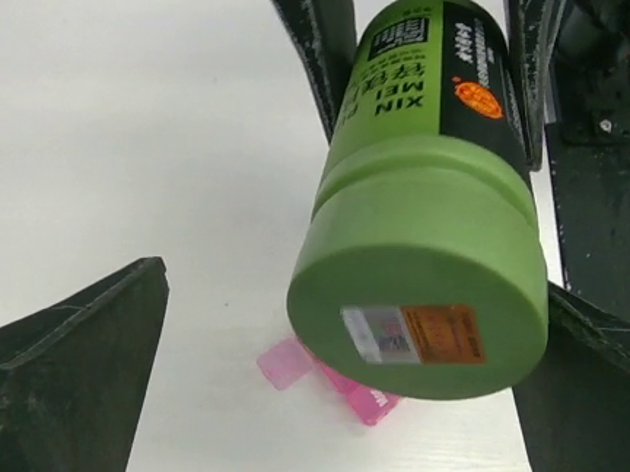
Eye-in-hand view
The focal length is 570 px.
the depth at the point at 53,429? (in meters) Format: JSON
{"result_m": 0.094}
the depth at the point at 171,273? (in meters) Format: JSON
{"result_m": 0.463}
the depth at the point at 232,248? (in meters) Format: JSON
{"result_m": 0.469}
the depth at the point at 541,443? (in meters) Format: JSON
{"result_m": 0.117}
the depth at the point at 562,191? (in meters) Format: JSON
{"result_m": 0.482}
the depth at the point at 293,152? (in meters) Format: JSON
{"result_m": 0.498}
